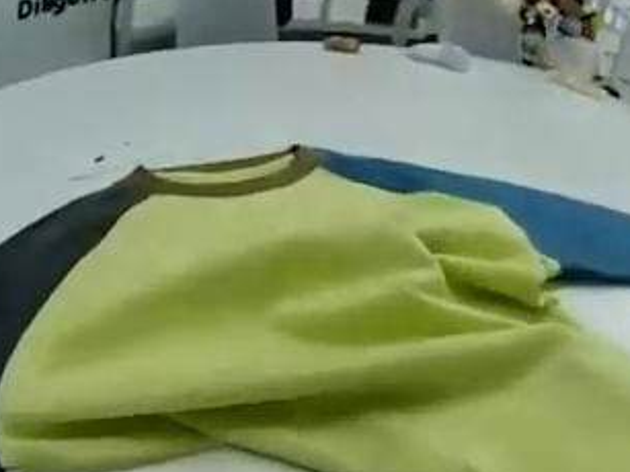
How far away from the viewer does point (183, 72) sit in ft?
2.017

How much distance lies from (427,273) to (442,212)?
68mm

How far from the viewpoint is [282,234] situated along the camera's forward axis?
18.6 centimetres

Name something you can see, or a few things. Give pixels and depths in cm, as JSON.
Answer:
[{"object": "blue sleeve", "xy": [594, 239], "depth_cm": 28.0}]

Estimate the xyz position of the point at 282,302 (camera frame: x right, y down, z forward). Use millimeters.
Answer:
(-13, 26, 174)

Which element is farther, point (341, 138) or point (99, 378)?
point (341, 138)

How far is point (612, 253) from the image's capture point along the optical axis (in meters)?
0.264

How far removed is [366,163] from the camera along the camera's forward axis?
1.074 feet

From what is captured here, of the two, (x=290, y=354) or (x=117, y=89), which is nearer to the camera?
(x=290, y=354)

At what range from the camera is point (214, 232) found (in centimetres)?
22.0

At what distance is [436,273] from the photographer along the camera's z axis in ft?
0.572

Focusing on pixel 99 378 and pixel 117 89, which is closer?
pixel 99 378

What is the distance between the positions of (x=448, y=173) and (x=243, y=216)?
179mm

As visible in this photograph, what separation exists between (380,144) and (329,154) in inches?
2.96

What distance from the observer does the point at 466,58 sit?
2.900ft

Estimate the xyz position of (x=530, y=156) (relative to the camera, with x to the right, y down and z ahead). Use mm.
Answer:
(226, -94, 428)

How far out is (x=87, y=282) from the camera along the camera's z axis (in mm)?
190

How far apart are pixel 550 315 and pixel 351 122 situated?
0.306 metres
